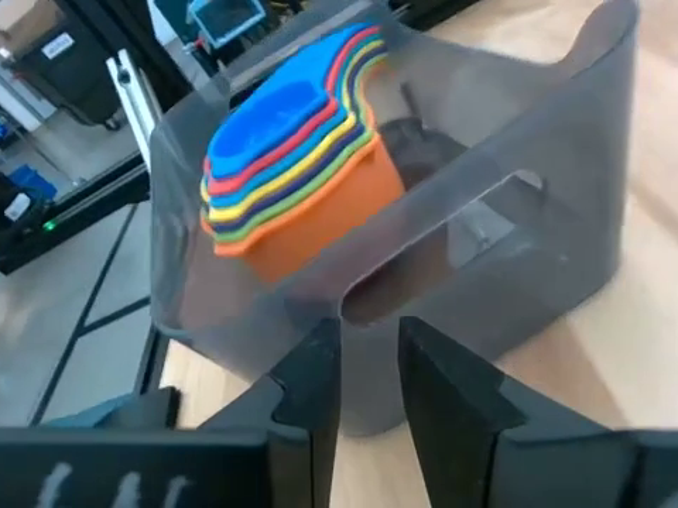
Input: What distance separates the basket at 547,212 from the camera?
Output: around 119mm
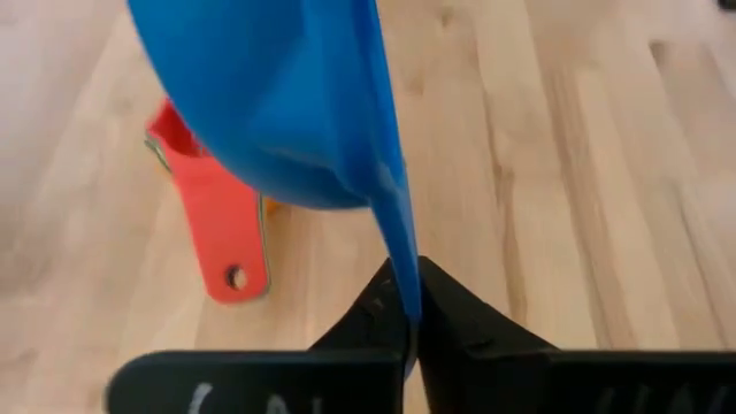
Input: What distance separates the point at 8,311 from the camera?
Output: around 227mm
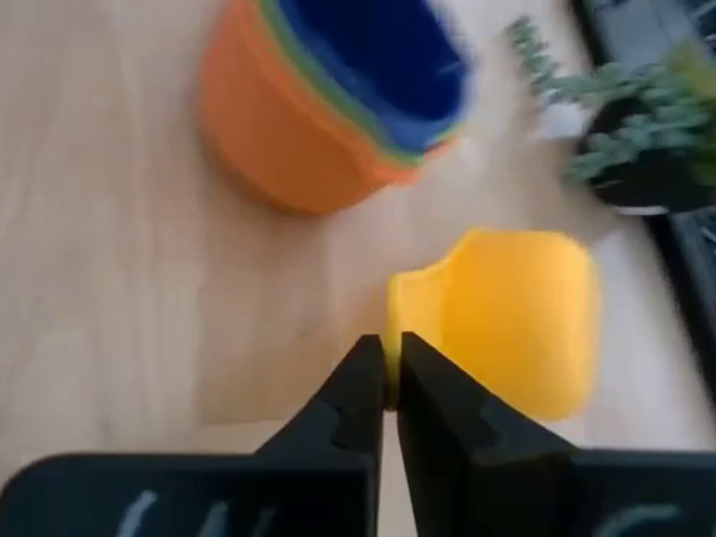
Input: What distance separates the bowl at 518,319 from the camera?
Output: around 136mm
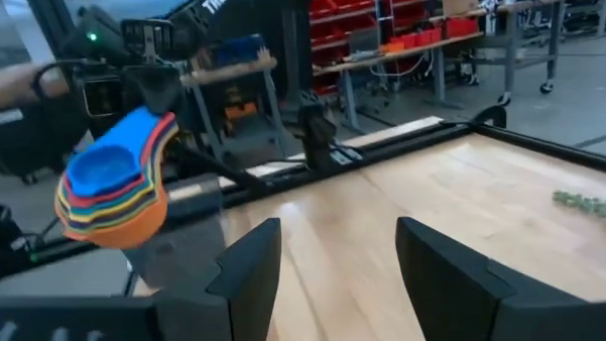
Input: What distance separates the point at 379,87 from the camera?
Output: around 4194mm
